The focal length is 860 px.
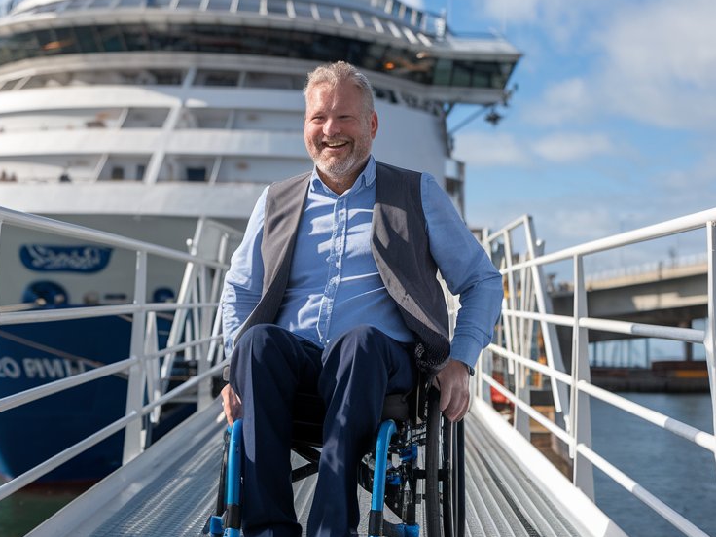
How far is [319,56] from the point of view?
1364cm

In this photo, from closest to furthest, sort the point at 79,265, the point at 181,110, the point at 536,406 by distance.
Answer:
the point at 536,406 → the point at 79,265 → the point at 181,110

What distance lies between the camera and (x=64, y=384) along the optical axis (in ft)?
9.20

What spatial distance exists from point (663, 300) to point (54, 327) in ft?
60.9

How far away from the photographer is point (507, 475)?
155 inches

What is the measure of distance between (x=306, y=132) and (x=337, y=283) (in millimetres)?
435

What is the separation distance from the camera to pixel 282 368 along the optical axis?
78.8 inches

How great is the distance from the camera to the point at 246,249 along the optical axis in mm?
2376

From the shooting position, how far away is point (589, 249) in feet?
10.6

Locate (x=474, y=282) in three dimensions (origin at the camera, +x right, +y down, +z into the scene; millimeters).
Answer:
(306, 37, 2260)

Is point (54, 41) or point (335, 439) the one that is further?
point (54, 41)

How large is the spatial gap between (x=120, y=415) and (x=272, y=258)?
783cm

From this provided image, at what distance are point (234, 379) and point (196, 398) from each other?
4982 millimetres

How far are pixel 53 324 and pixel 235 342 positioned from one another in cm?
754

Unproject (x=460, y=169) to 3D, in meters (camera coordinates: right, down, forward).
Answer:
(1.77, -1.71, 14.84)

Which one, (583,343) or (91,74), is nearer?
(583,343)

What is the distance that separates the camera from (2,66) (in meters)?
14.1

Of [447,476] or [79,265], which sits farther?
[79,265]

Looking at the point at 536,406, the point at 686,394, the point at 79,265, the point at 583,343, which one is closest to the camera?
the point at 583,343

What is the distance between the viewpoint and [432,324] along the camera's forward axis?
6.93 ft

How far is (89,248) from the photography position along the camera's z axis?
9319 mm

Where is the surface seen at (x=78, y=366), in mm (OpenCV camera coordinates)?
(-3009, 1050, 9159)

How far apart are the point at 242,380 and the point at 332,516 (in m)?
0.37
